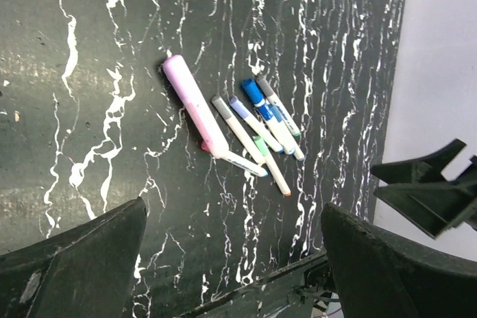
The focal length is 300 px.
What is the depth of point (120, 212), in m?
0.119
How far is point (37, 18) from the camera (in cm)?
21.9
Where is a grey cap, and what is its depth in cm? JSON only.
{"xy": [261, 81], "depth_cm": 39.4}
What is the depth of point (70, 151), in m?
0.249
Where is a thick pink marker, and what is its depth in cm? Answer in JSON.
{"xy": [177, 70], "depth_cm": 28.9}
